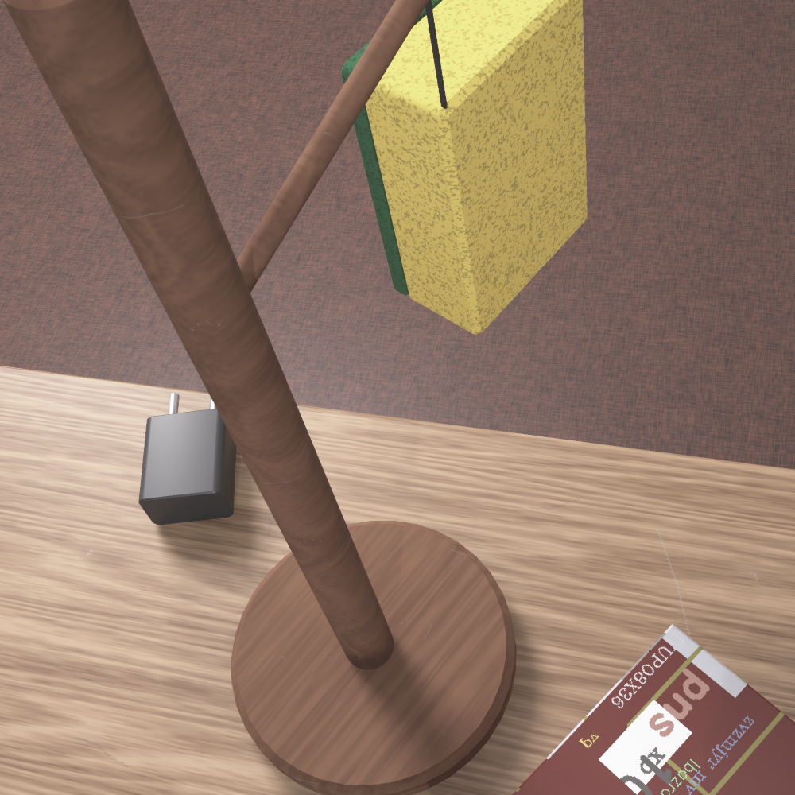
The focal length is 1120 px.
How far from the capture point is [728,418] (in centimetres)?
123.3

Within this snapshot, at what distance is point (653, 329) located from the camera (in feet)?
4.31

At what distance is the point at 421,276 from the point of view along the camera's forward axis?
1.186 ft

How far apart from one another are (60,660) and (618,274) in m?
1.03

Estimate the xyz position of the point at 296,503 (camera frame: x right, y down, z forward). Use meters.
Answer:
(-0.028, 0.029, 0.311)

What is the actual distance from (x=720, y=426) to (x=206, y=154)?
82.3cm

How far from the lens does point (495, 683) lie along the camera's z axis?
40.6 centimetres

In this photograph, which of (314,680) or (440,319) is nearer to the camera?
(314,680)

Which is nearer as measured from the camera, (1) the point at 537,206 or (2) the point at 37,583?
(1) the point at 537,206

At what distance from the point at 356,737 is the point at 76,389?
8.89 inches

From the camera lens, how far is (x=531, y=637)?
428 mm

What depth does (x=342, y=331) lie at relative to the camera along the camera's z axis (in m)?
1.39

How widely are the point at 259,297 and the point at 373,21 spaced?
543 mm

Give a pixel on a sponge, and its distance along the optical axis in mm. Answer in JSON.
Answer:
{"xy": [479, 153], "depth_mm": 311}

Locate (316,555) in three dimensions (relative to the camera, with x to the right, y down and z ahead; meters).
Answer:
(-0.025, 0.047, 0.337)

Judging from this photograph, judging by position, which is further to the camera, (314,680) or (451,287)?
(314,680)

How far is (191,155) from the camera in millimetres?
217

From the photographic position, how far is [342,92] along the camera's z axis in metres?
0.26
